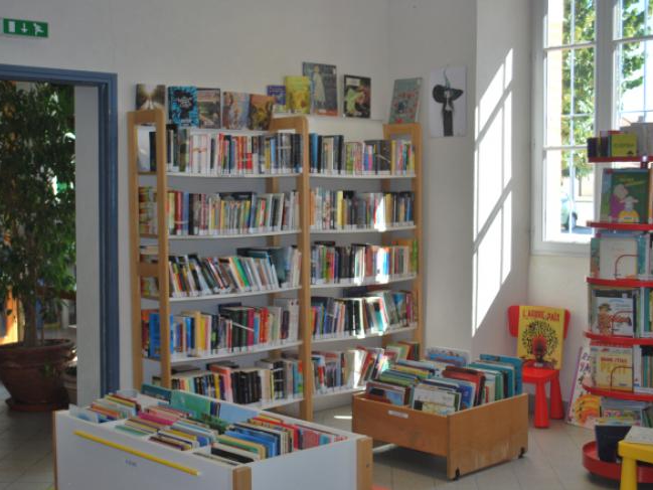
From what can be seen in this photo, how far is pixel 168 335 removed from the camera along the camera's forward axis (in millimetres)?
5628

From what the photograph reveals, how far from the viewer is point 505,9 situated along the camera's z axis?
691cm

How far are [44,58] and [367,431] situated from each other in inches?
116

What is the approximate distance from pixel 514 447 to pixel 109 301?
2670mm

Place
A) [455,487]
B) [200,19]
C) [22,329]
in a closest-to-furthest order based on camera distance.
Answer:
[455,487] < [200,19] < [22,329]

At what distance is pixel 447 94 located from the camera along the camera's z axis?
6.90 meters

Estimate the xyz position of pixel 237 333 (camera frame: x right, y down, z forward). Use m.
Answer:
(-0.57, 0.57, 6.04)

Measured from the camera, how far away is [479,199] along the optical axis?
6.80m

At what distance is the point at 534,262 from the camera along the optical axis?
716 cm

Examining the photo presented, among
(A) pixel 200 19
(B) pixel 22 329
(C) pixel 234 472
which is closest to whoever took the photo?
(C) pixel 234 472

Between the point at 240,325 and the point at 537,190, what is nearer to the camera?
the point at 240,325

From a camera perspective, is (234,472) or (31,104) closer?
(234,472)

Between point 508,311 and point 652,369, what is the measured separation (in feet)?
5.84

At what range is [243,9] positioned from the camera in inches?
254

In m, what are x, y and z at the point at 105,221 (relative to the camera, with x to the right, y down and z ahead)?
(-1.38, -0.14, 5.82)

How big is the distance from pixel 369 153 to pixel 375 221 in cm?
50

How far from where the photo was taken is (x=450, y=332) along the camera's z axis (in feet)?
23.0

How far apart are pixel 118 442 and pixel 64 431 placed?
453mm

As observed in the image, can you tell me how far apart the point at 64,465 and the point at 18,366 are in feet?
9.68

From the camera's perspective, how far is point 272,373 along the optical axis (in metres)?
6.22

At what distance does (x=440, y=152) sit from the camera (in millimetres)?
6986

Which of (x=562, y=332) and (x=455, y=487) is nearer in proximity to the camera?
(x=455, y=487)

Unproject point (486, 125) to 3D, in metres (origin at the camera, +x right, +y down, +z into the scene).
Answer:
(1.17, -0.88, 6.83)
